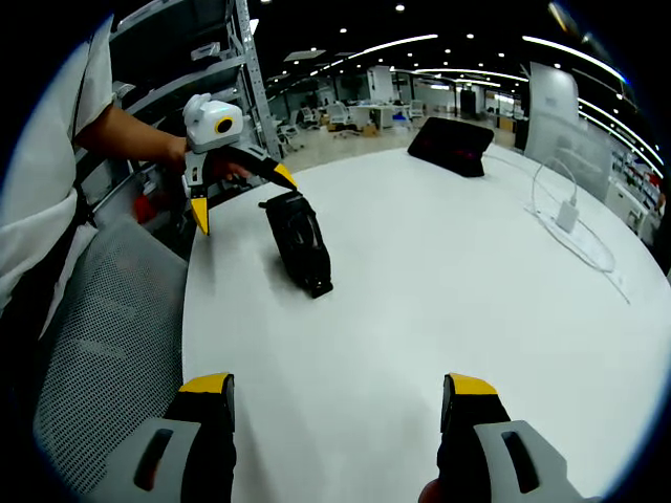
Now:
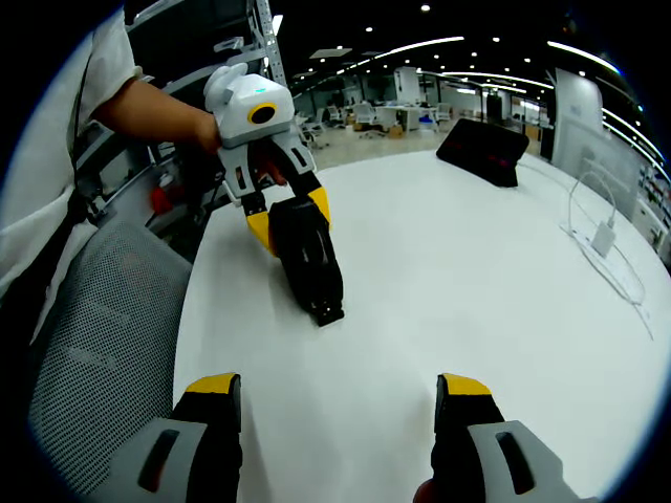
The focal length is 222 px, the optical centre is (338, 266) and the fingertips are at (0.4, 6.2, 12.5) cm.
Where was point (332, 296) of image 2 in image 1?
[322, 272]
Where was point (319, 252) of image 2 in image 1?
[310, 235]
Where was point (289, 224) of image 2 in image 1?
[283, 214]
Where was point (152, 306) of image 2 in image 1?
[156, 299]
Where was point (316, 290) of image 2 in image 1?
[308, 267]
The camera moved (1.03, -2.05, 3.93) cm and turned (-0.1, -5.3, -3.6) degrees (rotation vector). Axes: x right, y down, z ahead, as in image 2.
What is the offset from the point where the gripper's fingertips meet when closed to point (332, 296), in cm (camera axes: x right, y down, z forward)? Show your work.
Match in image 1: (322, 272)
Lens distortion: small
With the camera's turn undone = (322, 272) rotated by (0.1, 5.3, 3.6) degrees = (342, 271)
Shift in y = 271 − 296 = -25 px
Pixels from centre = 271 − 266 = 5 px
Depth = (focal length × move down − pixels from centre × move ahead) / shift = (222 × (-2.05) − 5 × 3.93) / (-25) = (-455.1 − 19.65) / (-25) = -474.75 / (-25) = 19.0 cm
Right of the camera = (x − centre x) × depth / focal length = (332 − 338) × 19.0 / 222 = -0.5 cm
Down from the camera = (y − centre y) × depth / focal length = (296 − 266) × 19.0 / 222 = 2.6 cm
Offset = (right, down, depth) − fingertips = (-0.5, 2.6, 19.0) − (0.4, 6.2, 12.5) = (-0.9, -3.6, 6.5) cm
Between the fingers? no
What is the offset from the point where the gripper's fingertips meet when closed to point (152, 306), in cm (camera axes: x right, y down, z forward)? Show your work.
Match in image 1: (156, 299)
Lens distortion: too large to triangulate
Depth by eye ≈ 20.4 cm
Right of the camera ≈ -23.5 cm
Down from the camera ≈ 5.0 cm
Offset = (right, down, depth) − fingertips = (-23.5, 5.0, 20.4) − (0.4, 6.2, 12.5) = (-23.9, -1.2, 7.9) cm
Between the fingers? no
